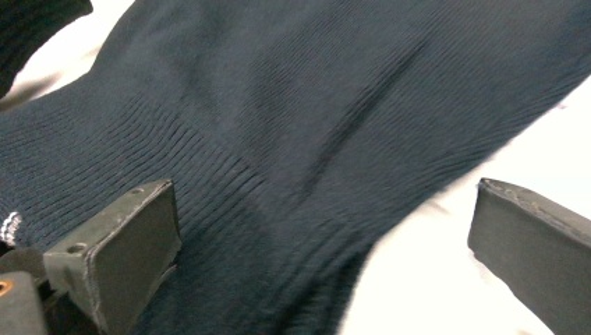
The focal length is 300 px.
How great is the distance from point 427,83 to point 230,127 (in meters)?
0.087

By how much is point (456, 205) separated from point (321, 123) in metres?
0.059

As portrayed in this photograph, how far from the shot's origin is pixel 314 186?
115 mm

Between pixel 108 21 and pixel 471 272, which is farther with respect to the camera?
pixel 108 21

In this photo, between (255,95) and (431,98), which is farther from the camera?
(255,95)

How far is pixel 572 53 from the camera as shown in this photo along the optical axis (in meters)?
0.114

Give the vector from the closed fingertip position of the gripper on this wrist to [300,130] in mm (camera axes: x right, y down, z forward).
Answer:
(-6, -22, 17)

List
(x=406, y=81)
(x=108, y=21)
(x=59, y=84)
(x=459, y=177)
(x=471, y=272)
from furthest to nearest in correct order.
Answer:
(x=108, y=21)
(x=59, y=84)
(x=406, y=81)
(x=459, y=177)
(x=471, y=272)

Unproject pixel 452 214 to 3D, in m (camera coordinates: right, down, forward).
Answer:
(0.053, 0.016, 0.101)

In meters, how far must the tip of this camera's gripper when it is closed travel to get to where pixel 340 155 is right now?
0.016

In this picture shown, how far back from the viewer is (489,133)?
108 mm

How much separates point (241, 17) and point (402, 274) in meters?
0.170

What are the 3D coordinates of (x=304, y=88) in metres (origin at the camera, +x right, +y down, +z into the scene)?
(0.005, -0.037, 0.143)

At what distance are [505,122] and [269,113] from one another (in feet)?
0.306

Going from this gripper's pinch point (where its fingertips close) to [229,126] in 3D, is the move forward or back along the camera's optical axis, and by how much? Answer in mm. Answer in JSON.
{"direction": "forward", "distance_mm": 27}

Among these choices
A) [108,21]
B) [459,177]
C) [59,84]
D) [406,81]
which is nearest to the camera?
[459,177]

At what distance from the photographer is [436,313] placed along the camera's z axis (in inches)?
3.48

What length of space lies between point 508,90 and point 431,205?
5.6 cm

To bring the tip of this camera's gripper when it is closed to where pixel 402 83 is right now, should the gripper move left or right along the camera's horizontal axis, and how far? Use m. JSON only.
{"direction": "right", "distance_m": 0.036}

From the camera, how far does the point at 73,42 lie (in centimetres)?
25.9

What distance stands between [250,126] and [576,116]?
0.122 meters

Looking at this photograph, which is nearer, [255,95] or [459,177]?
[459,177]

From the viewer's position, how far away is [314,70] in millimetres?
147

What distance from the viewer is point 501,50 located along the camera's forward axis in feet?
0.405

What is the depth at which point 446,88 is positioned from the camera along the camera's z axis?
0.121m

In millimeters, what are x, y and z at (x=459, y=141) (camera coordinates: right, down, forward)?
(60, -9, 110)

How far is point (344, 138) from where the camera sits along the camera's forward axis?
4.79 inches
